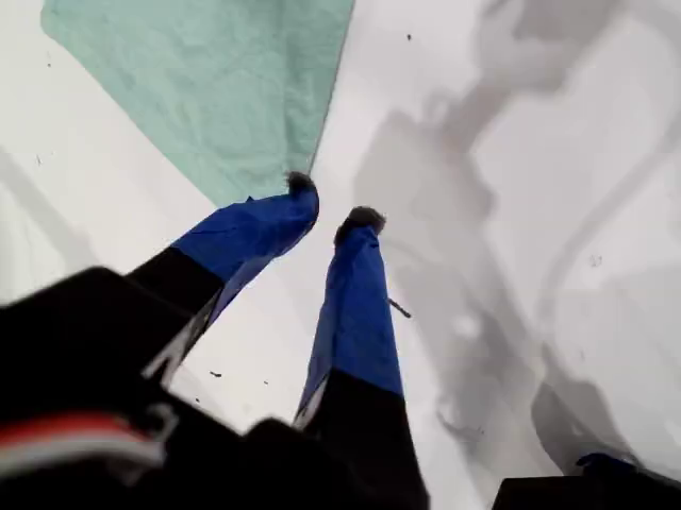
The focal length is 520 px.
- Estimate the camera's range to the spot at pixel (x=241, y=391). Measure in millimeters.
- 369 millimeters.
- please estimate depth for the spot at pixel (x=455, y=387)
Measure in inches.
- 11 inches.
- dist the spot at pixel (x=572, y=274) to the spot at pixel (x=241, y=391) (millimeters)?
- 240 millimeters.
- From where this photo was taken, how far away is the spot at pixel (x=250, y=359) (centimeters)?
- 36 centimeters.
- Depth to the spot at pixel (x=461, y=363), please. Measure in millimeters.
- 264 millimeters.
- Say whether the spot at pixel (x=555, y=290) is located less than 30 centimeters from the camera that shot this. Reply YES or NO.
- YES.
